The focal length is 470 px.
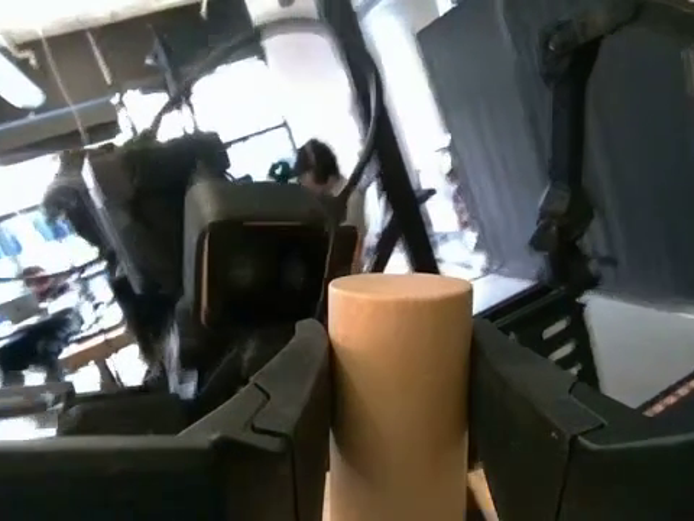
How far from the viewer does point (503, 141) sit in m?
2.624

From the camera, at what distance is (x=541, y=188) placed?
250.6cm

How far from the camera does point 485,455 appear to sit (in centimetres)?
8.7

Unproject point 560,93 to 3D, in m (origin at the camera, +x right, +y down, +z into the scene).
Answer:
(0.334, -0.262, 0.729)

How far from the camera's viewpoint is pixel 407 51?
3050 mm

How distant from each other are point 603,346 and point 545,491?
2290mm

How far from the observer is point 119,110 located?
409.3 cm

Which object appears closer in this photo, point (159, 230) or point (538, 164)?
point (159, 230)

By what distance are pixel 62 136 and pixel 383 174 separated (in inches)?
162.44

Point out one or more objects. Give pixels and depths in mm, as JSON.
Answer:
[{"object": "tan cylinder", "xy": [398, 379], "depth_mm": 84}]

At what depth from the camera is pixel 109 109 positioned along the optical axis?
405.1cm

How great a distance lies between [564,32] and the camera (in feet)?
2.315

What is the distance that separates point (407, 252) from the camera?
0.644 metres

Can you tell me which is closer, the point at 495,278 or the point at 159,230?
the point at 159,230

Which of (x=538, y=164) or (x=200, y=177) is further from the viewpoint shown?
(x=538, y=164)

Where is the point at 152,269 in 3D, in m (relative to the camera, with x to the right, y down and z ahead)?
(-0.090, 0.004, 0.217)

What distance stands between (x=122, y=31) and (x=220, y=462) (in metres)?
4.981

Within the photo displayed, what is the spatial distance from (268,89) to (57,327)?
244.9 centimetres
